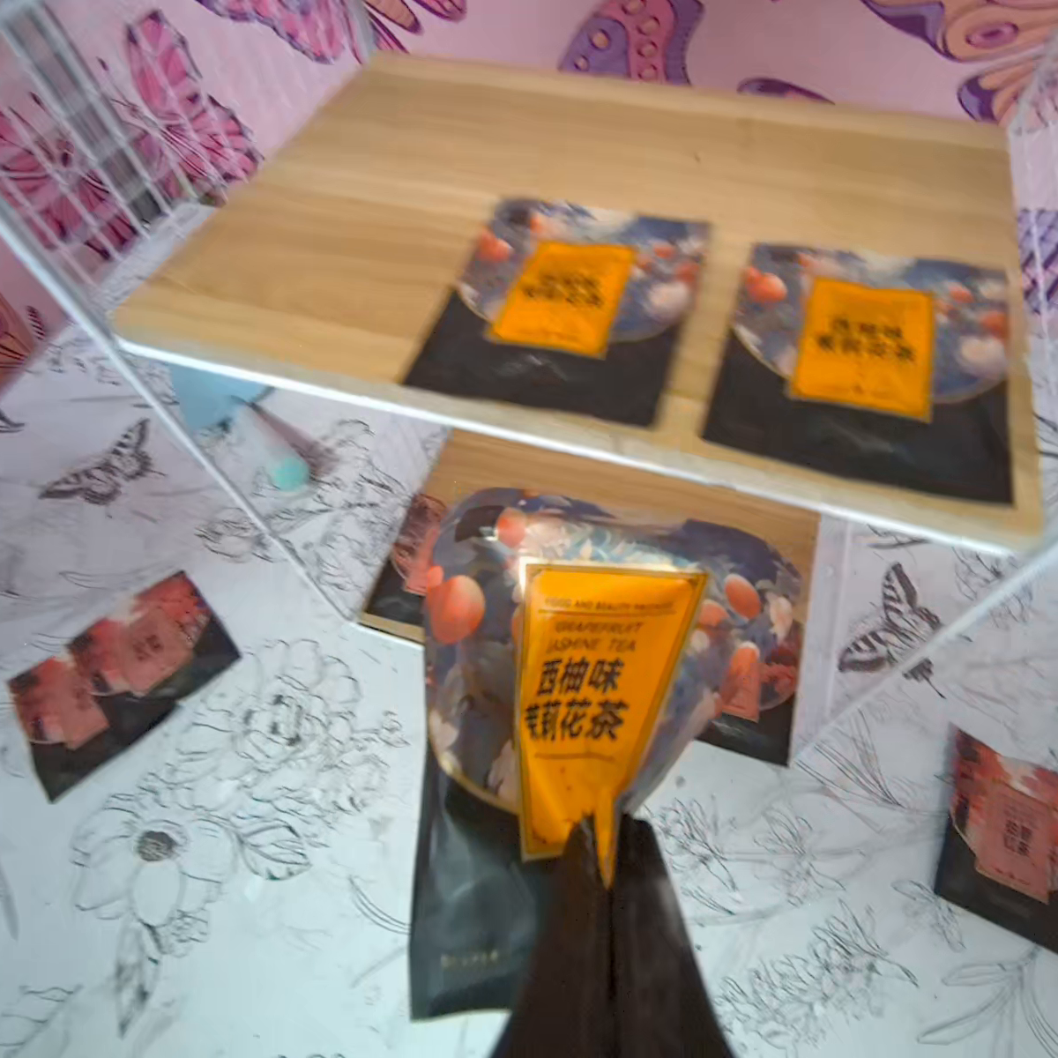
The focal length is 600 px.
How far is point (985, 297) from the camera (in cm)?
18.4
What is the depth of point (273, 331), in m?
0.193
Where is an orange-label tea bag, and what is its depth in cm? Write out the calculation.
Position in the image: (867, 339)
Opposite edges: (801, 335), (933, 357)
Size in pixels = sqrt((933 - 801)^2 + (357 - 335)^2) = 134 px
Actual size: about 3.8 cm
Distance = focal length * actual size / size in pixels = 600 * 3.8 / 134 = 17.0 cm
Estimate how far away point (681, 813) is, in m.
0.351
